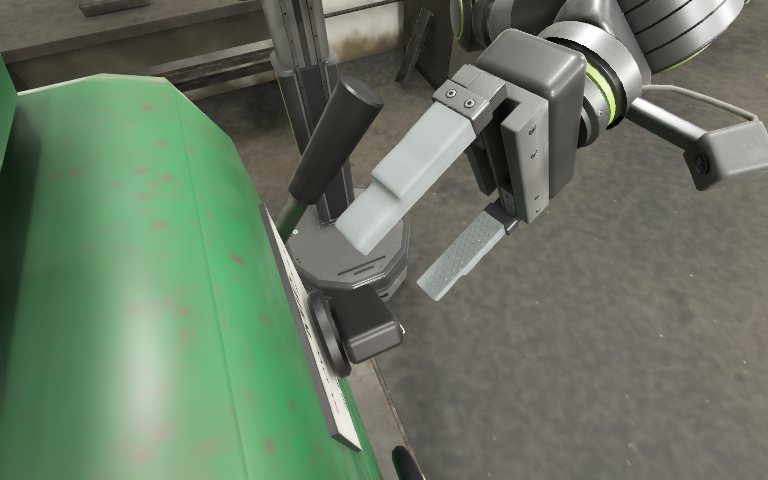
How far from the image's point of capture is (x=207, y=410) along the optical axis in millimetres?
57

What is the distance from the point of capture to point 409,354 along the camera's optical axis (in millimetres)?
1395

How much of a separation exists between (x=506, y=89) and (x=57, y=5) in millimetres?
2062

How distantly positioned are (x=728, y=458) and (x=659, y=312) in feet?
1.70

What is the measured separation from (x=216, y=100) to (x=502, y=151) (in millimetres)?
2593

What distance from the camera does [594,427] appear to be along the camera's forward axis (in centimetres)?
124.2

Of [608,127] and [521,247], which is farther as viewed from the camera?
[521,247]

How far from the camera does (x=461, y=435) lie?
1237 mm

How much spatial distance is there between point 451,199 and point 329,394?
1.78 meters

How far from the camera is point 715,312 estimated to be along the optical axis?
1.47m

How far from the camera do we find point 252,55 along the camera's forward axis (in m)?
1.61

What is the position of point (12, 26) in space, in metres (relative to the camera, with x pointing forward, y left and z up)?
(1.328, 1.402, 0.805)

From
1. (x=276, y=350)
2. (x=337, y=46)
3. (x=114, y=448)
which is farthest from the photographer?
(x=337, y=46)

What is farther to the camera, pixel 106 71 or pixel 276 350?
pixel 106 71

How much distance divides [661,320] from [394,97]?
1.88 metres

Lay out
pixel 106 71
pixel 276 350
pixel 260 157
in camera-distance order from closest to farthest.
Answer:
pixel 276 350 < pixel 106 71 < pixel 260 157

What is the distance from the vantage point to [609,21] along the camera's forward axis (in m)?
0.18

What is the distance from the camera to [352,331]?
5.23 inches

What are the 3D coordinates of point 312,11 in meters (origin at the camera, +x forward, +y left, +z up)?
(0.798, 0.162, 0.518)

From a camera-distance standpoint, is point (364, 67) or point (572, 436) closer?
point (572, 436)

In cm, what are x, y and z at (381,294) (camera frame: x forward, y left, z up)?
(140.6, 1.0, -21.8)

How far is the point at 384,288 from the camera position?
54.01 inches

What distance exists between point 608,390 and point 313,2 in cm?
156.5
